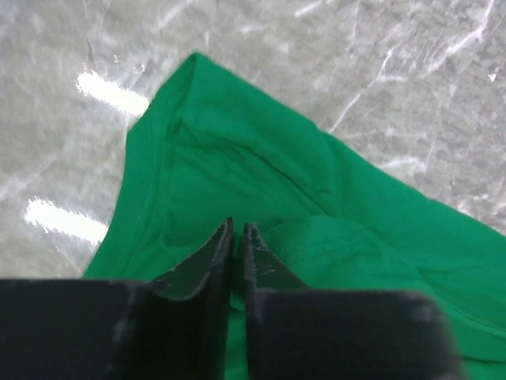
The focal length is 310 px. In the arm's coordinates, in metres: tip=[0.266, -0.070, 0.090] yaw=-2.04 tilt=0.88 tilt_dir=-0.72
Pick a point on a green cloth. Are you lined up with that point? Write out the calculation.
Green cloth: at (217, 152)
Going straight down, the gripper lands at: (213, 212)
Error right in the picture ≈ 0.002 m
Error up in the picture ≈ 0.042 m
Picture right, in the arm's axes = (cos(yaw), sin(yaw)) = (cos(-2.04), sin(-2.04)) = (-0.452, -0.892)
Picture up, in the arm's axes = (-sin(yaw), cos(yaw)) = (0.892, -0.452)
Move = error right × picture right + error up × picture up = 0.002 × (-0.452, -0.892) + 0.042 × (0.892, -0.452) = (0.037, -0.021) m
Target = tip + move = (0.266, -0.070) + (0.037, -0.021) = (0.303, -0.091) m
Distance to move = √(0.037² + (-0.021)²) = 0.043 m
Lined up (within 0.02 m)? 0.043 ≥ 0.02, so no
